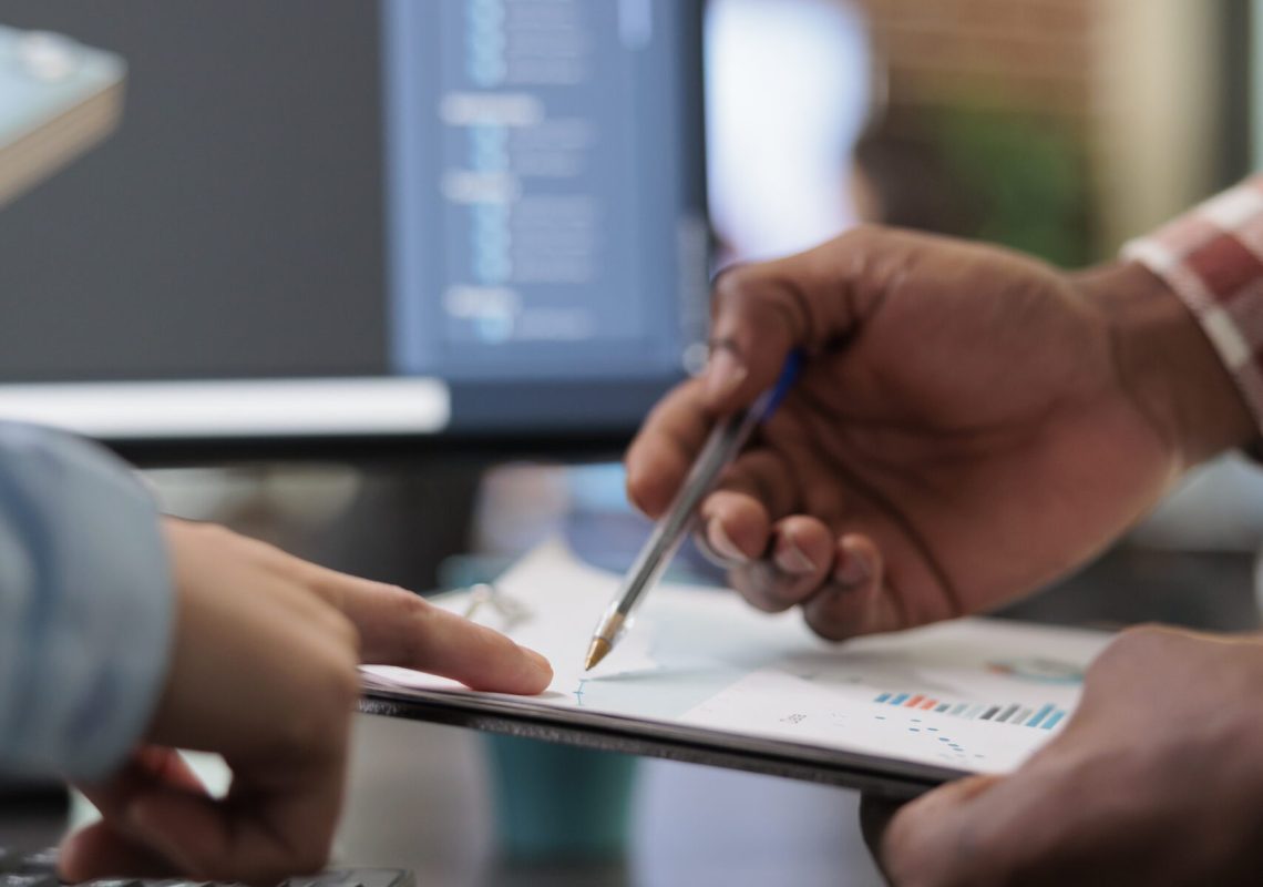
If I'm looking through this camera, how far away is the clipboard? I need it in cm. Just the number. 54.1
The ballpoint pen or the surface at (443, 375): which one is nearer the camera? ballpoint pen
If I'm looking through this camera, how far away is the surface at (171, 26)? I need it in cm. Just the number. 74.9
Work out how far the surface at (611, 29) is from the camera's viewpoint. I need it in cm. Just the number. 78.4
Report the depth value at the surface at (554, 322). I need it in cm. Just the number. 78.3
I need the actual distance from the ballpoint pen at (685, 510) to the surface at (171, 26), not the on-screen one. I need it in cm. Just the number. 31.2
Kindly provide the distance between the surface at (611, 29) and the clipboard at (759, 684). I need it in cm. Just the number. 35.5
